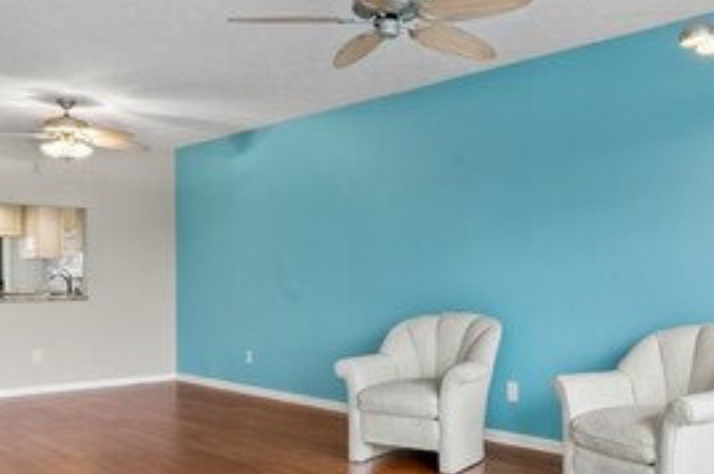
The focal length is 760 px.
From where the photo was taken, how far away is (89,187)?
8258 millimetres

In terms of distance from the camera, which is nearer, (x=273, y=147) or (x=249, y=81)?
(x=249, y=81)

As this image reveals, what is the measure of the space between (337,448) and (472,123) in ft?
7.94

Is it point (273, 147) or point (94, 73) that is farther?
point (273, 147)

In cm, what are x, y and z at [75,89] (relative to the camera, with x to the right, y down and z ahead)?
(-201, -107, 599)

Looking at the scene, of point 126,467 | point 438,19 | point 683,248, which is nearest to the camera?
point 438,19

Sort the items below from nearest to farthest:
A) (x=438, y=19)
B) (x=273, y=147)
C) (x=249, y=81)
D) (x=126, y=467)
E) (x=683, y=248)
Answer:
(x=438, y=19)
(x=683, y=248)
(x=126, y=467)
(x=249, y=81)
(x=273, y=147)

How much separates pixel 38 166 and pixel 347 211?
3.35m

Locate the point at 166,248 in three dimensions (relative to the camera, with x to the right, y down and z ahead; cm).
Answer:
(-203, 15, 876)

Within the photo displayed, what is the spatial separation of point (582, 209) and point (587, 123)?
52cm

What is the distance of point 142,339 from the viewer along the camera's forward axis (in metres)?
8.53

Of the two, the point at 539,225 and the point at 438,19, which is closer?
the point at 438,19

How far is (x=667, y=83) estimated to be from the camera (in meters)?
4.15

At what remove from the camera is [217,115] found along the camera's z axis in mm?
6926

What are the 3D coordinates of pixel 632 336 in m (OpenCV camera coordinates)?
(1.62, 0.59, 4.26)

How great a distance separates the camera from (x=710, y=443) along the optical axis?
3.15m

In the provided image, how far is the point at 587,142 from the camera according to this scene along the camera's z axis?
15.0ft

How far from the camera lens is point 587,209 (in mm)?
4560

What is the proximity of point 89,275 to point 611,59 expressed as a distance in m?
5.86

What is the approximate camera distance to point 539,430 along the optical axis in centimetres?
479

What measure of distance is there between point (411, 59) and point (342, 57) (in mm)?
1458

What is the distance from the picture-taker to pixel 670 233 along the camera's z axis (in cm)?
411

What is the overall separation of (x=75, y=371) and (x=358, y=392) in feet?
14.5
